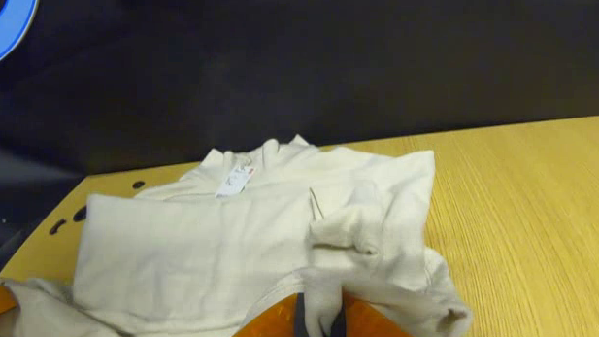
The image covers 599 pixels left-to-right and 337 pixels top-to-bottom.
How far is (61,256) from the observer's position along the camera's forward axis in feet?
1.20

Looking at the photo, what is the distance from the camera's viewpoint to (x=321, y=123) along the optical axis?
16.66 inches

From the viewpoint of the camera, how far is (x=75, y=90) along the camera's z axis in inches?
14.74

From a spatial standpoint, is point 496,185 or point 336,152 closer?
point 496,185

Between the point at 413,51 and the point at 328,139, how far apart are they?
19.1 cm

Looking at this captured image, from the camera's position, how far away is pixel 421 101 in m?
0.37

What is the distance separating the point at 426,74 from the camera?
33.4 centimetres

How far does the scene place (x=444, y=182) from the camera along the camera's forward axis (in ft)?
1.09

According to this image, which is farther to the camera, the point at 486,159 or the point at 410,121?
the point at 410,121

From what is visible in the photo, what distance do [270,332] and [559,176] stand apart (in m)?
0.36

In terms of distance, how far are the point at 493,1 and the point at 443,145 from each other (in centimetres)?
22.6

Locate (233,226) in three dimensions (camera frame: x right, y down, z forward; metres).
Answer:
(-0.074, 0.074, 0.337)

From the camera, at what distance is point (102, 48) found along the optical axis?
0.31 m

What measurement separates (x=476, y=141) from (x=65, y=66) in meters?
0.60

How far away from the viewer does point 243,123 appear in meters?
0.43

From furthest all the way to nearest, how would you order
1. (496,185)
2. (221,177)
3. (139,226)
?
(221,177) > (139,226) > (496,185)

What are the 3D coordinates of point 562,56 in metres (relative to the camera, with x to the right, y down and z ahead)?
(0.340, -0.163, 0.268)

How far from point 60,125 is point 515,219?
69.7cm

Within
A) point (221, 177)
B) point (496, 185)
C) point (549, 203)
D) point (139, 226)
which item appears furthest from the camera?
point (221, 177)

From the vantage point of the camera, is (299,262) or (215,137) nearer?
(299,262)

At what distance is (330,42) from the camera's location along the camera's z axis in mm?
312

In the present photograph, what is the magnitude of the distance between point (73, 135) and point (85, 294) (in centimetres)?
34.8

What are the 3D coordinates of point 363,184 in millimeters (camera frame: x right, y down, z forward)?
(70, 19, 331)
